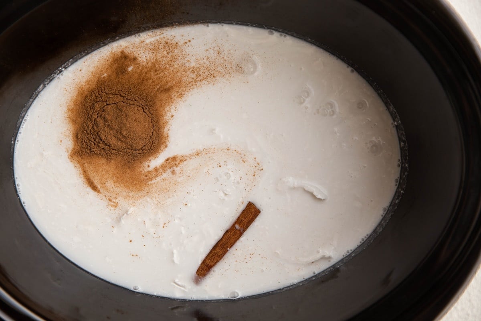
1. So how far away from us is the cinnamon stick at (227, 240) in this picture? Roughly is fine. Reply in plain English.
Relative to the camera, the cinnamon stick at (227, 240) sits at a depth of 28 centimeters.
2. Compute the real length of the cinnamon stick at (227, 240). Roughly is fine. Reply in plain English.
A ruler laid along the cinnamon stick at (227, 240) would read about 6 centimeters.
